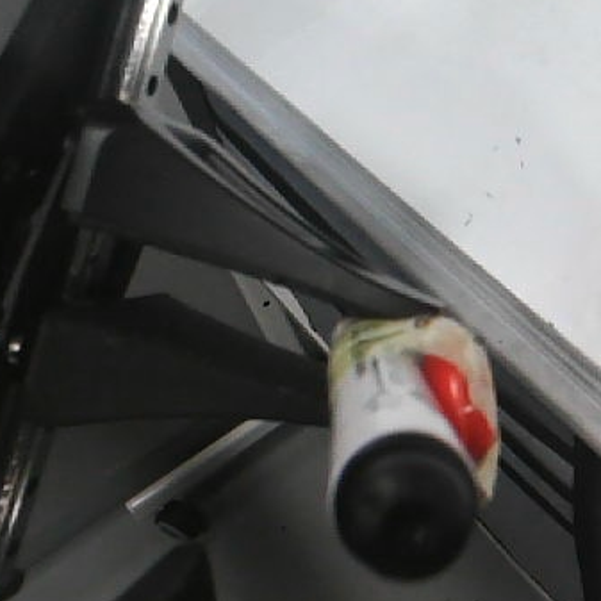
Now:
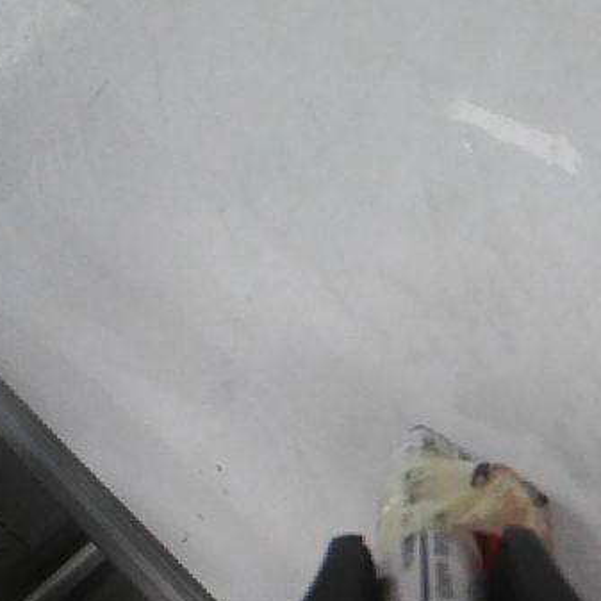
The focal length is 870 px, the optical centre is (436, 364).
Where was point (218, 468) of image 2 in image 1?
[516, 133]
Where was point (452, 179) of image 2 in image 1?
out of view
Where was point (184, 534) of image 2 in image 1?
[465, 211]
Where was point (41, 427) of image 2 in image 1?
[320, 134]
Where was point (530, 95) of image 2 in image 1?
out of view
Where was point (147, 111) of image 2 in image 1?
out of view
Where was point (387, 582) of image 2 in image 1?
on the gripper
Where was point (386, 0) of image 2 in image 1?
out of view
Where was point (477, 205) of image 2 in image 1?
out of view
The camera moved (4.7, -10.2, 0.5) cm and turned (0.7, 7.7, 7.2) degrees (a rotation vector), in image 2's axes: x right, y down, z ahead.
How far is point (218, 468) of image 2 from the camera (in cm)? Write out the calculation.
Same point in image 1: (516, 133)
Lens distortion: small
Without the rotation = (516, 133) rotated by (-0.7, -7.7, -7.2) degrees = (370, 144)
Disparity in y = 144 - 468 = -324 px
Pixels from centre = 144 - 364 = -220 px
Depth = (focal length · move down - pixels from centre · move ahead) / disparity = (870 · (-10.2) - (-220) · 0.5) / (-324) = (-8874 - (-110)) / (-324) = -8764 / (-324) = 27.0 cm
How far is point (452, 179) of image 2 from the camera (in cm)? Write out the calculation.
Same point in image 1: out of view, so can't triangulate
Estimated depth ≈ 21.1 cm
